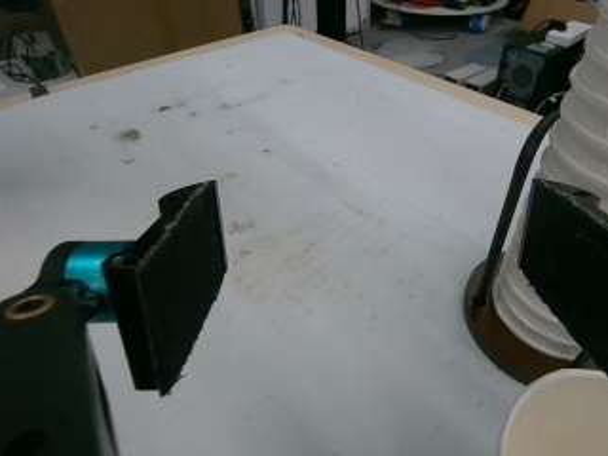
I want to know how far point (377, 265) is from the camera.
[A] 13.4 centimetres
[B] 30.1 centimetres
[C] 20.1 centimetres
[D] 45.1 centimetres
[B]

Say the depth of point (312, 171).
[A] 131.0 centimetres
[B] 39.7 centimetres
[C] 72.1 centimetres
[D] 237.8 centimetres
[B]

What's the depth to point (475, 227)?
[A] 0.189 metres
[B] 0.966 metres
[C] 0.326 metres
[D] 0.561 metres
[C]

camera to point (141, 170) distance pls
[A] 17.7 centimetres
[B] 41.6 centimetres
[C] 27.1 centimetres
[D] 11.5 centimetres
[B]

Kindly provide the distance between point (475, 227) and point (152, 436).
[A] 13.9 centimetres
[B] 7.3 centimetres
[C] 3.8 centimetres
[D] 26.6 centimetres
[D]

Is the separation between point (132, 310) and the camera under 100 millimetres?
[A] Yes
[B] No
[A]

